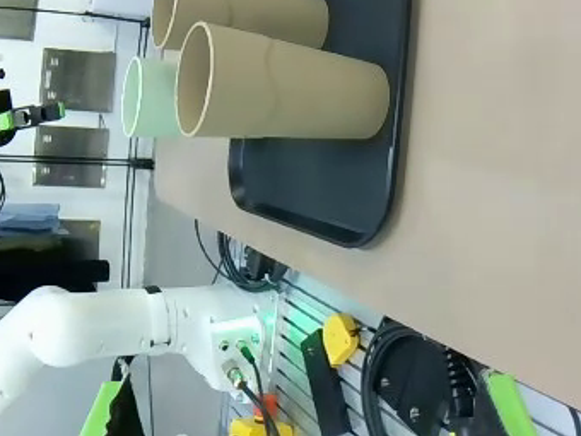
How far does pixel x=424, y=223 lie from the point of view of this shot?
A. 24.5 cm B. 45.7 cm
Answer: B
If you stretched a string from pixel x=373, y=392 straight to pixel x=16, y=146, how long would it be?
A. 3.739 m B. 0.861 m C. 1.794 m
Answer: A
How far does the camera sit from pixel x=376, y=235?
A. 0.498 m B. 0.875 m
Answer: A
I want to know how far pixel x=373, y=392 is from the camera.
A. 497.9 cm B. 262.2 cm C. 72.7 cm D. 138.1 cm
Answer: C
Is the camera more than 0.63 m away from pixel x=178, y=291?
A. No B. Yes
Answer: B
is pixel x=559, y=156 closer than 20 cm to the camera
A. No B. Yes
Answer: A
